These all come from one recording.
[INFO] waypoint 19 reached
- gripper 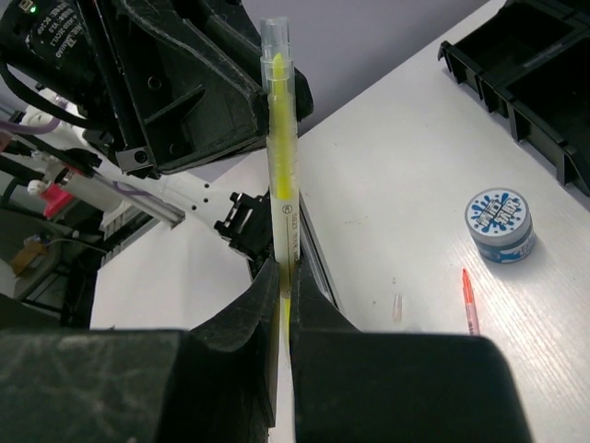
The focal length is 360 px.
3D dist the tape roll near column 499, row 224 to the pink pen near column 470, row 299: 0.099m
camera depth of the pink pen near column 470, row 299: 0.426m
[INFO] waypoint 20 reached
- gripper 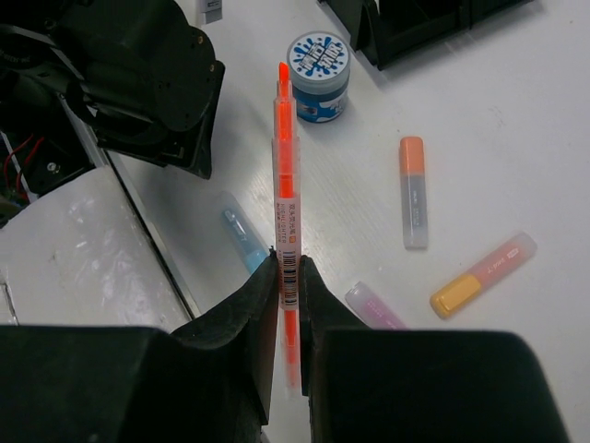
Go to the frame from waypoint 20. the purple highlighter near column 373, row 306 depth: 0.338m
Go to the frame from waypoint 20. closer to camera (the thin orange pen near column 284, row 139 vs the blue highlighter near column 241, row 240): The thin orange pen
